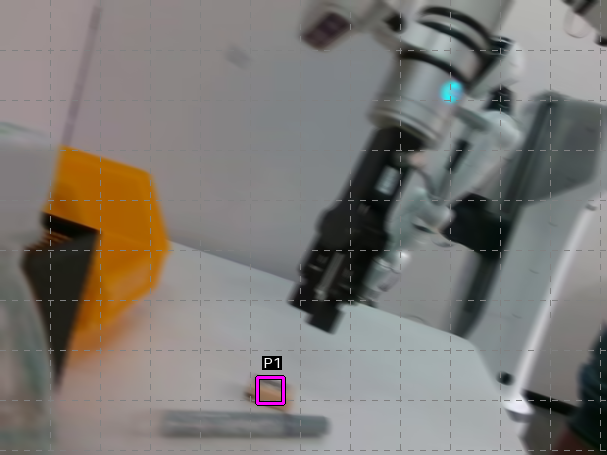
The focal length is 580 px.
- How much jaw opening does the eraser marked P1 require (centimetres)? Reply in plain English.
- Maybe 2.0 cm.
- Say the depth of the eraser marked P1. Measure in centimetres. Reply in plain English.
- 41.0 cm.
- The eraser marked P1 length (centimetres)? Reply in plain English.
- Estimated 3.2 cm.
